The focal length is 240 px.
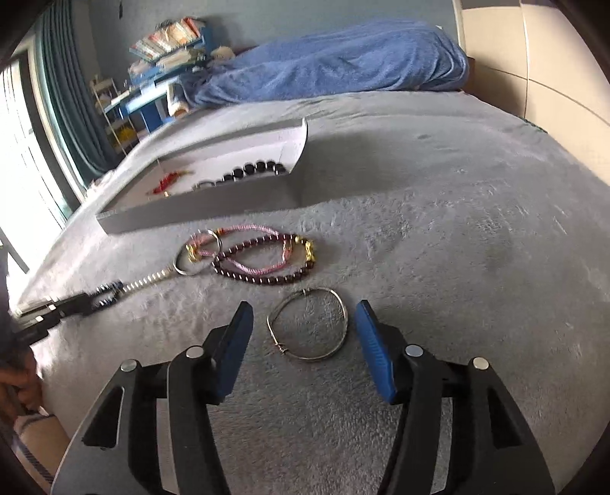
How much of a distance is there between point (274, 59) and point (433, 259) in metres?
1.25

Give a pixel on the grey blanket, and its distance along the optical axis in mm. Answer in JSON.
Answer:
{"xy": [458, 236], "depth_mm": 151}

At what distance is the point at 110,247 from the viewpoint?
0.24 meters

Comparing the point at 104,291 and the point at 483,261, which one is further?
the point at 104,291

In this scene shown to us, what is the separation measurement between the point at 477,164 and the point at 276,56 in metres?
1.15

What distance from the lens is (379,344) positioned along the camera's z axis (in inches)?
3.18

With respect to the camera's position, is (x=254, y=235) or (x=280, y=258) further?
(x=254, y=235)

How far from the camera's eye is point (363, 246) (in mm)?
163

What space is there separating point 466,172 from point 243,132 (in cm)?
32.6

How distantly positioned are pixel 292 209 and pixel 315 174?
0.07 meters

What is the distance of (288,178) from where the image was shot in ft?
0.62

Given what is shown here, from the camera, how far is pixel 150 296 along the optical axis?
163 mm

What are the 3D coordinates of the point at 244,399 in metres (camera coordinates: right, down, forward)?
(-0.030, 0.077, 0.100)

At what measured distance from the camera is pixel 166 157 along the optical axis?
366 mm

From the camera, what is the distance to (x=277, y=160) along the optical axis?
0.965 feet

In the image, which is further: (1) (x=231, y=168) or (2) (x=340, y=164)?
(1) (x=231, y=168)

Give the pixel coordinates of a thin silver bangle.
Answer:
[309, 323]

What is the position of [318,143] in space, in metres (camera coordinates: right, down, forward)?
(0.025, -0.159, 0.327)

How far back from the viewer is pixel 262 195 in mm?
203
